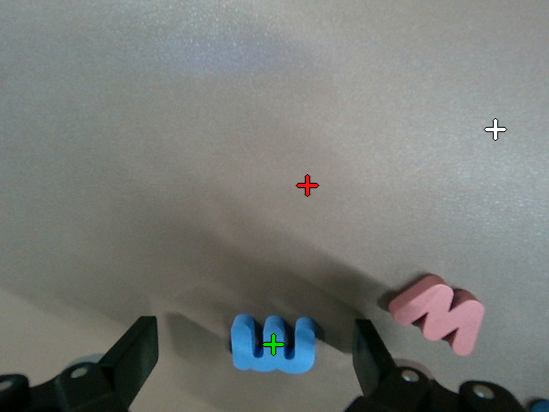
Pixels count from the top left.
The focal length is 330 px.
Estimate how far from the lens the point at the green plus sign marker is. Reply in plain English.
About 14.4 centimetres from the camera.
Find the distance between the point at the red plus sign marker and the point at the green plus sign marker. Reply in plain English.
approx 7.1 centimetres
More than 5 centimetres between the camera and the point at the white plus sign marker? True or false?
true
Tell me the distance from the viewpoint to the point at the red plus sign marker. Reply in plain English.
I'd say 13.1 centimetres.
